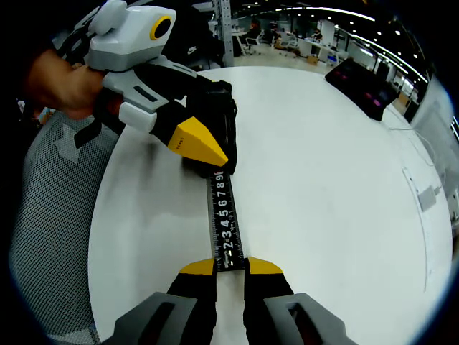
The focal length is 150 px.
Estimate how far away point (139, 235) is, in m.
0.141
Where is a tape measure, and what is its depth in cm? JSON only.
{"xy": [228, 254], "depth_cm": 10.8}
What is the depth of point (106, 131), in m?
0.231
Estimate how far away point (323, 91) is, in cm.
28.2
